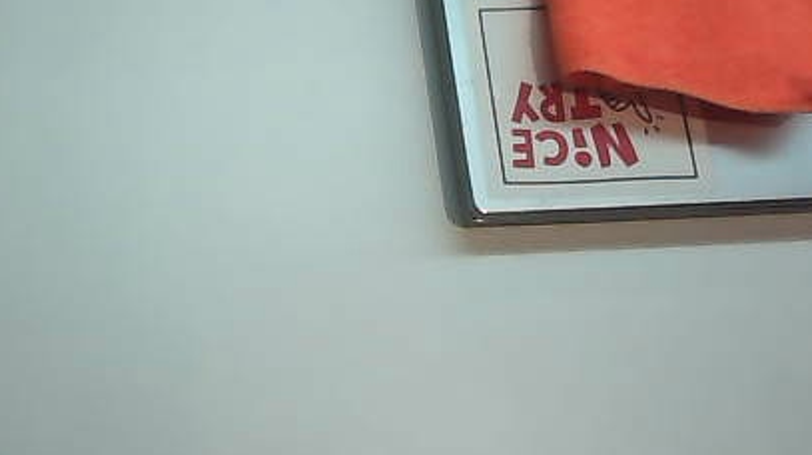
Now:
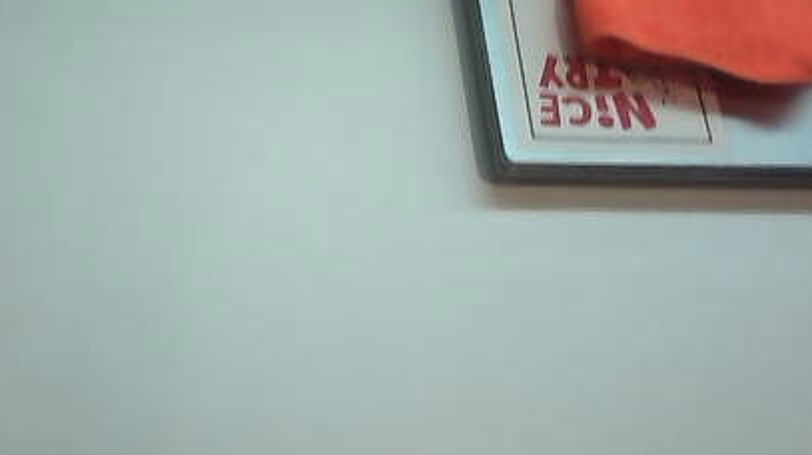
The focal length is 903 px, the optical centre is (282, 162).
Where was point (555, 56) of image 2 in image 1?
[529, 84]
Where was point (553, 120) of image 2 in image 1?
[526, 161]
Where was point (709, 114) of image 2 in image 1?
[695, 145]
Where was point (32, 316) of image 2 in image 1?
out of view
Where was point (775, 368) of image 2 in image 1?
[757, 424]
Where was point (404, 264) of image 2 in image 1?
[366, 327]
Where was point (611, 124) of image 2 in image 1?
[589, 162]
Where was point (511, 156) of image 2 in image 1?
[480, 205]
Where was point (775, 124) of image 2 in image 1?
[767, 152]
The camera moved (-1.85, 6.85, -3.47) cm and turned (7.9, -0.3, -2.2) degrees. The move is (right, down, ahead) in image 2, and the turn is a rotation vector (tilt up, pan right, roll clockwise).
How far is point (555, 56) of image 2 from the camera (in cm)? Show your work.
Match in image 1: (529, 84)
Lens distortion: small
Corrected for the turn = (529, 84) rotated by (-7.9, 0.3, 2.2) degrees = (534, 218)
Disparity in y = 218 - 56 = 162 px
Pixels from centre = 218 - 162 = 56 px
Depth = (focal length · move down - pixels from centre · move ahead) / disparity = (903 · 6.85 - 56 · (-3.47)) / 162 = (6185.55 - (-194.32)) / 162 = 6379.87 / 162 = 39.4 cm
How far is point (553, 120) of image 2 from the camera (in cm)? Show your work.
Match in image 1: (526, 161)
Lens distortion: small
Corrected for the turn = (526, 161) rotated by (-7.9, 0.3, 2.2) degrees = (531, 296)
Disparity in y = 296 - 120 = 176 px
Pixels from centre = 296 - 162 = 134 px
Depth = (focal length · move down - pixels from centre · move ahead) / disparity = (903 · 6.85 - 134 · (-3.47)) / 176 = (6185.55 - (-464.98)) / 176 = 6650.53 / 176 = 37.8 cm
